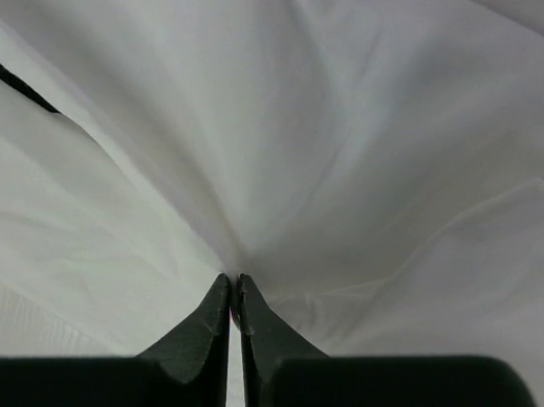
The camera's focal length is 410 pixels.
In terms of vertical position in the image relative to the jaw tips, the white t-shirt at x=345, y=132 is further up.
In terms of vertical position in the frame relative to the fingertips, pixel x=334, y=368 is further down.
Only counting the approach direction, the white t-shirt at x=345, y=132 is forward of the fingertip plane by 0.028 m.
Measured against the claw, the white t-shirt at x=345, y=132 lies right.
